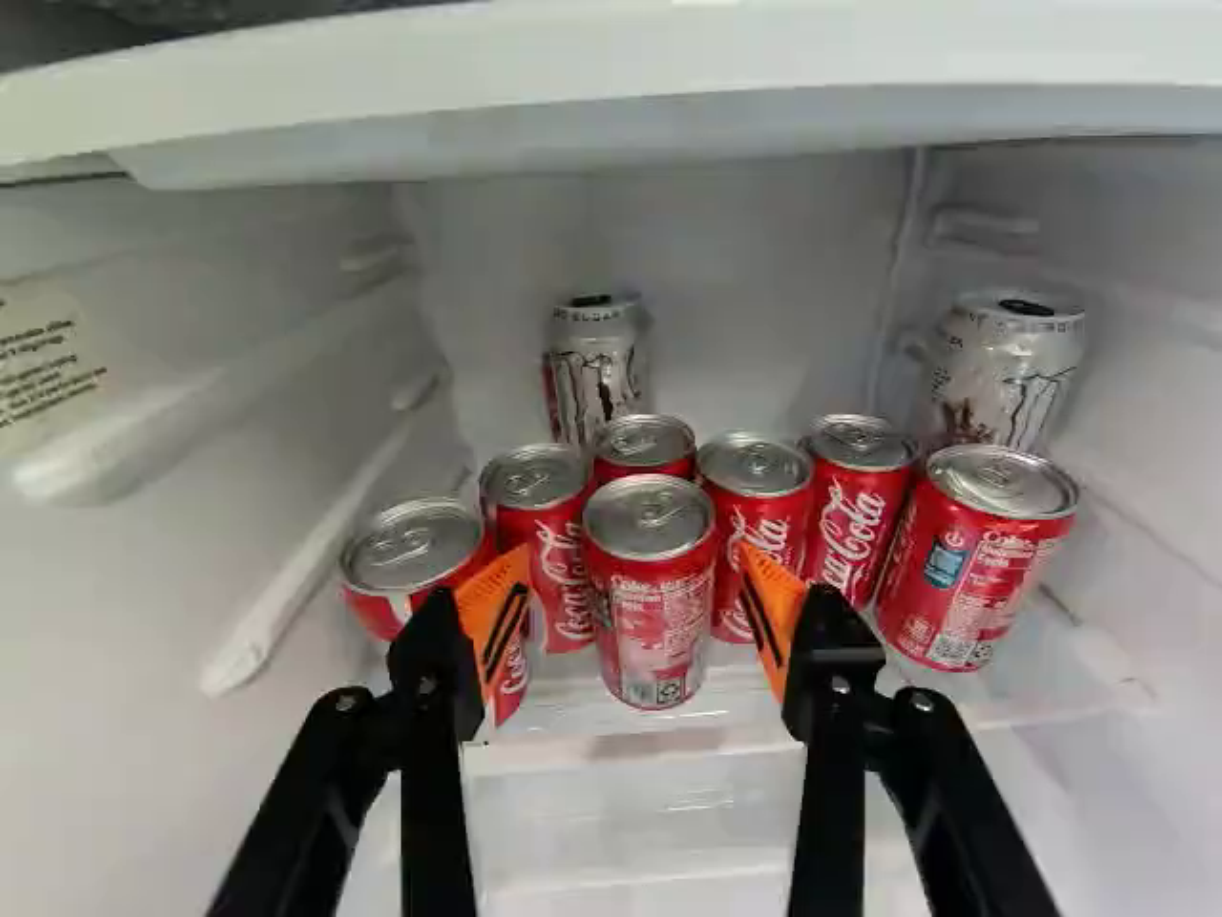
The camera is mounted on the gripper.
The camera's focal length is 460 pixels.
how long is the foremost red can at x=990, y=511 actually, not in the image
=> It comes to about 11.0 centimetres.
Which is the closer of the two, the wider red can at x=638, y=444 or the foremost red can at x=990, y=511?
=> Should be the foremost red can.
